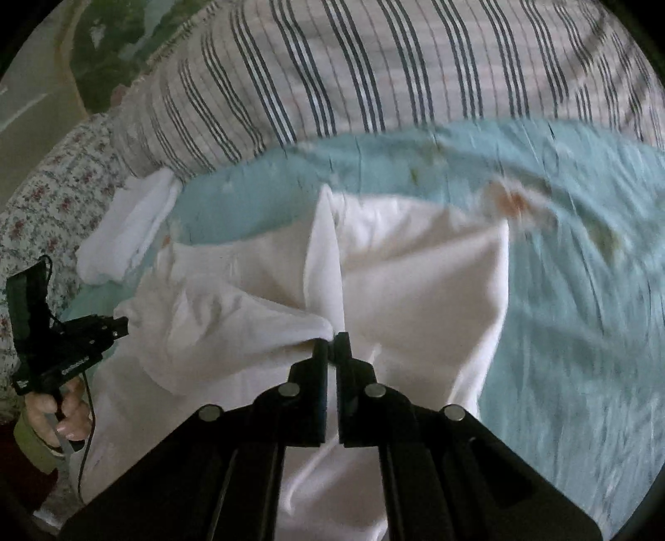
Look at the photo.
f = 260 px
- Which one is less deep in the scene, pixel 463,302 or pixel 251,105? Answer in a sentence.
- Between pixel 251,105 and pixel 463,302, the nearer to the camera turns out to be pixel 463,302.
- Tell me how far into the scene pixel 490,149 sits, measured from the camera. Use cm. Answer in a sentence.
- Pixel 490,149 appears at a camera distance of 25.7 centimeters.
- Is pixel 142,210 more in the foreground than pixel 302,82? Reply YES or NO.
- NO
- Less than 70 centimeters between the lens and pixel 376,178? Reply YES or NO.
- YES
